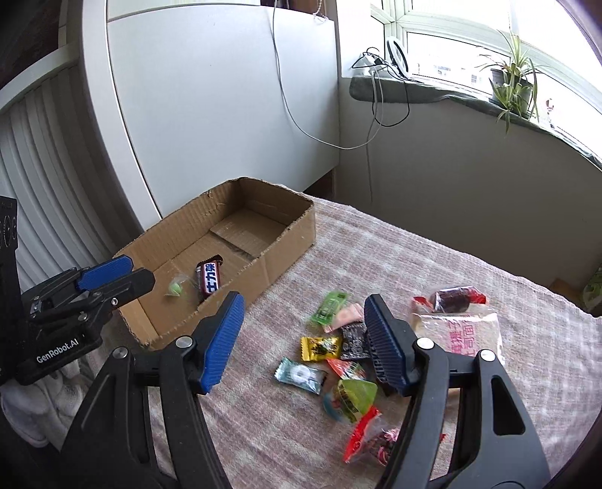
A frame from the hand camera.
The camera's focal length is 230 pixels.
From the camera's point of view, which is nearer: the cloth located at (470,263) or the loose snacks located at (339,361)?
loose snacks
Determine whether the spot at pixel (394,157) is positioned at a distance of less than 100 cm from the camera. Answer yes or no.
Yes.
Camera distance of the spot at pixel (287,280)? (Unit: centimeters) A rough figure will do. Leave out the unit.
28
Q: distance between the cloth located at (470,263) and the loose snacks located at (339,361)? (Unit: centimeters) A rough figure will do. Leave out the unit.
24
